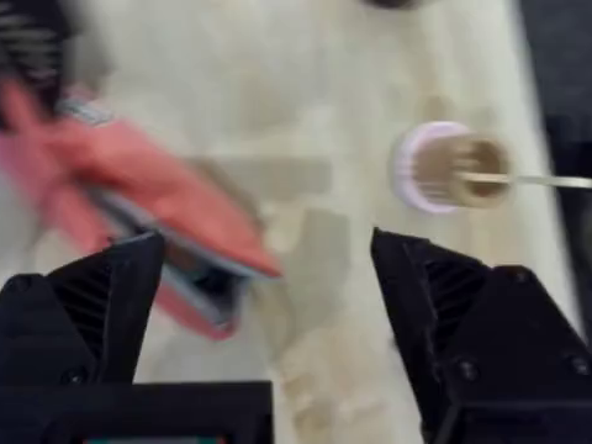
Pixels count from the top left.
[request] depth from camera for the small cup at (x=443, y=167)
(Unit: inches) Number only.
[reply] 13.9
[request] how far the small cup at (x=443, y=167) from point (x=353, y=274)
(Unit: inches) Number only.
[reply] 4.8
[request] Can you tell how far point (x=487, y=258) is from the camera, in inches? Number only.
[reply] 17.6
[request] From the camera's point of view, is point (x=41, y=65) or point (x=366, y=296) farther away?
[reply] point (x=366, y=296)
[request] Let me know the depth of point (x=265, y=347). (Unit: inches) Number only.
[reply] 15.6
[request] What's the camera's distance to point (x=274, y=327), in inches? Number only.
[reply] 15.6
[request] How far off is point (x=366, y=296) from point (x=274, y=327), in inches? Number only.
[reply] 3.5
